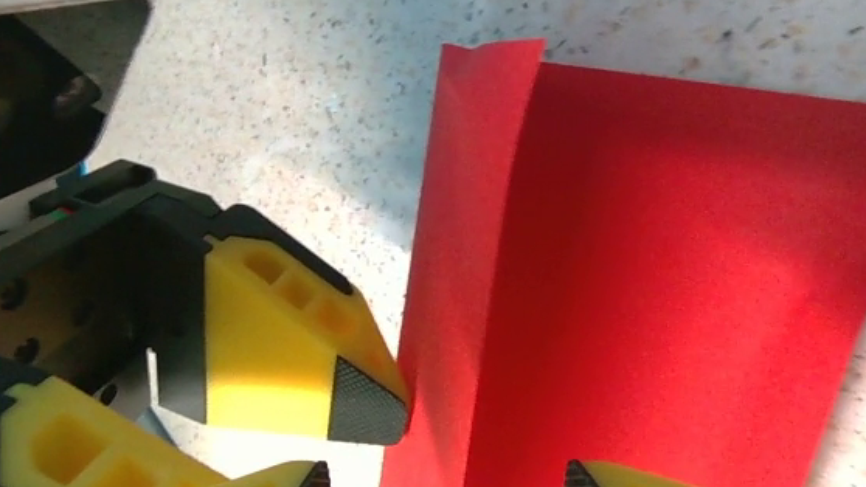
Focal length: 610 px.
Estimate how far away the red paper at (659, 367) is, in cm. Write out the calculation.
Physical size ≈ 9.7 cm
Opposite edges: (403, 330), (836, 393)
Apparent size = √((836 - 403)² + (393 - 330)²) = 438 px
Depth = focal length · physical size / apparent size = 610 · 9.7 / 438 = 13.5 cm
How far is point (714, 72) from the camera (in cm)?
12.9
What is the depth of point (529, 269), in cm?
16.6
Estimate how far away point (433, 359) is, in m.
0.141
